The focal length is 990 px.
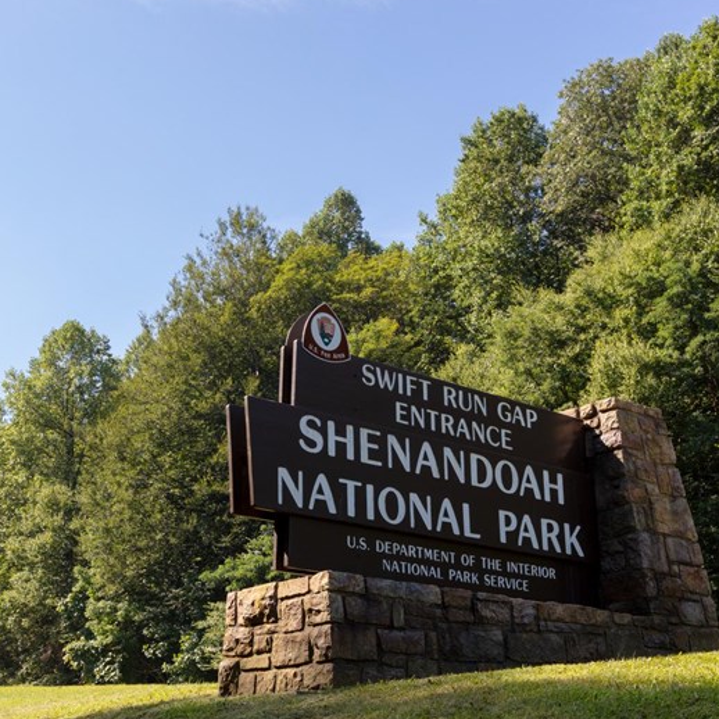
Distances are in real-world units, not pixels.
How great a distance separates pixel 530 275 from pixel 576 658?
83.0 feet

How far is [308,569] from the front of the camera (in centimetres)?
886

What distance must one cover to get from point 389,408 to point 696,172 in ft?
75.1

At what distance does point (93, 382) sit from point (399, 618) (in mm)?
33917

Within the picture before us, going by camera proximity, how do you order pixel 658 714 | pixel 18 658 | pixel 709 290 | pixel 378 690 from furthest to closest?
pixel 18 658 → pixel 709 290 → pixel 378 690 → pixel 658 714

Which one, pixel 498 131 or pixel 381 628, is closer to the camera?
pixel 381 628

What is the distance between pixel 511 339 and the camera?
2545 cm

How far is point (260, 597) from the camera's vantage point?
29.7 feet

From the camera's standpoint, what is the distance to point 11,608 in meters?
33.6

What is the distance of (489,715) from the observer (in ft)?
20.0

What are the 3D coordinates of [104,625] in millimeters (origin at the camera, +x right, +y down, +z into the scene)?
(-7335, 7653, 28183)

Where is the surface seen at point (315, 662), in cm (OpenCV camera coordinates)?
(-37, 258, 833)

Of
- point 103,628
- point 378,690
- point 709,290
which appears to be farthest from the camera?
point 103,628

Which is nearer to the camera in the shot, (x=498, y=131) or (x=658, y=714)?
(x=658, y=714)

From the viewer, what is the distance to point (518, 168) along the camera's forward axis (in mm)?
37240

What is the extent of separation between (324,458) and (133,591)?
21.2m

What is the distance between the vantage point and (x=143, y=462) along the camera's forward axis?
3015 centimetres

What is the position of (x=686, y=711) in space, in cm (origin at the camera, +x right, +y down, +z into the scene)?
(181, 195, 546)

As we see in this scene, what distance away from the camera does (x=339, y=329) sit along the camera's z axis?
10176 mm

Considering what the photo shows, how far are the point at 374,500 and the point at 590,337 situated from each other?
52.1ft

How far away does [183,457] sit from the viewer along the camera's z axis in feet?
99.1

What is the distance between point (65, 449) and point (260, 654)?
32.0 meters

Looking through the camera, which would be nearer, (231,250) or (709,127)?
(709,127)
